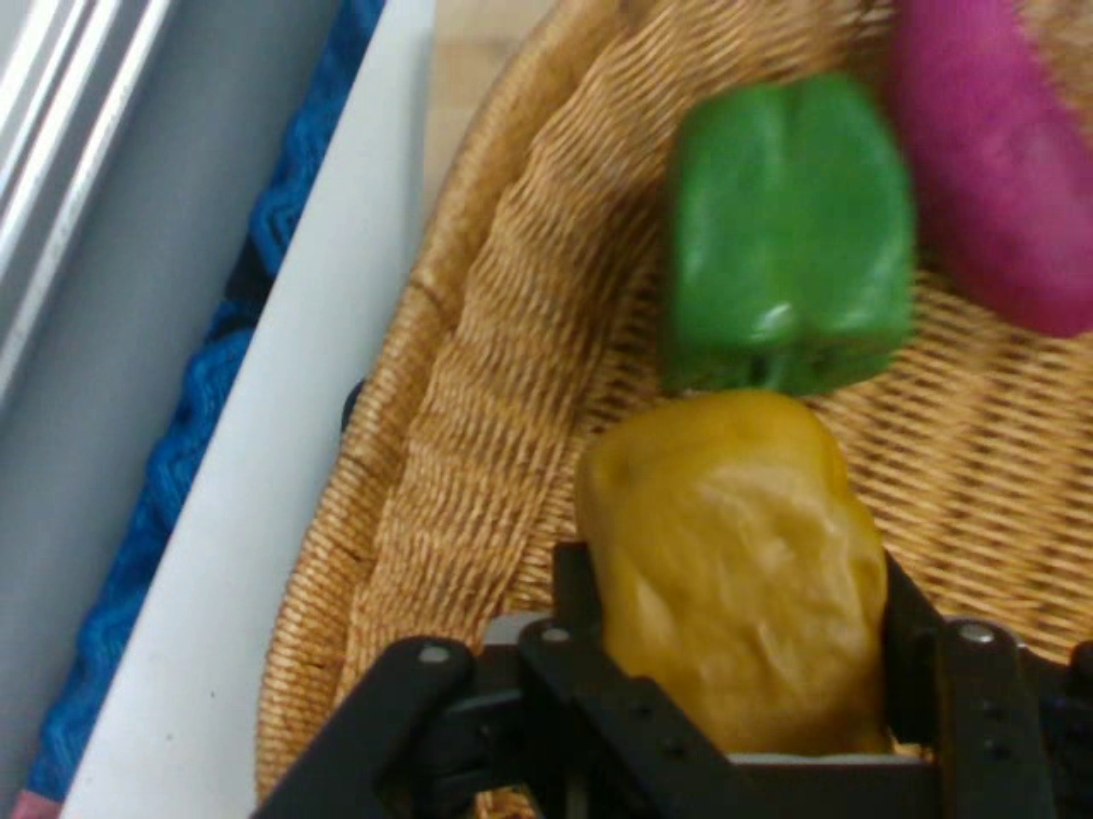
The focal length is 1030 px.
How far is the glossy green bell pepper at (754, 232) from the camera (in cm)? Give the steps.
Physical span ≈ 6.1 cm
Opposite edges: (668, 230), (914, 238)
Apparent span = √((914 − 668)² + (238 − 230)²) = 246 px
Distance = focal length × physical span ÷ apparent span = 1030 × 6.1 ÷ 246 = 25.5 cm
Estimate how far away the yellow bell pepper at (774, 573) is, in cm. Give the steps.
Physical span ≈ 4.3 cm
Opposite edges: (594, 580), (886, 569)
Apparent span = √((886 − 594)² + (580 − 569)²) = 292 px
Distance = focal length × physical span ÷ apparent span = 1030 × 4.3 ÷ 292 = 15.2 cm
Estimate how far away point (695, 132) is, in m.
0.274
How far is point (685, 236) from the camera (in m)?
0.262
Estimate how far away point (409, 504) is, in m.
0.287
